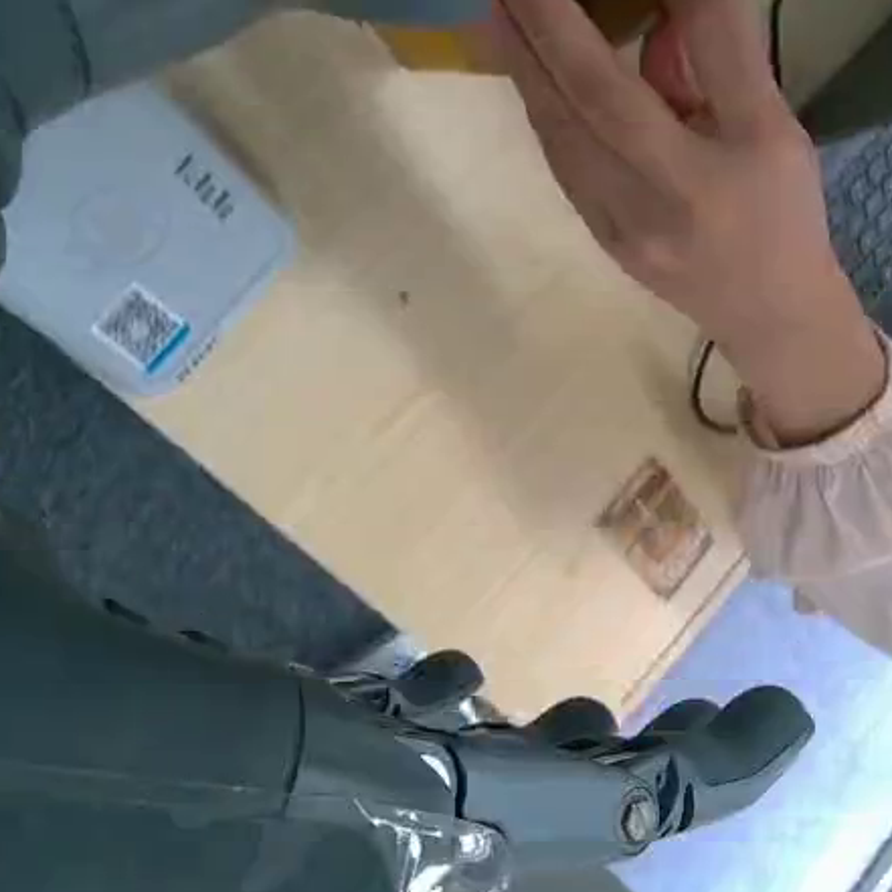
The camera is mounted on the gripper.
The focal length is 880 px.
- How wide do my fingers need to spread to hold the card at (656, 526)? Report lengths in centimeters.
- 5.5 cm
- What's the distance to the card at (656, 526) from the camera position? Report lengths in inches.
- 20.7 in
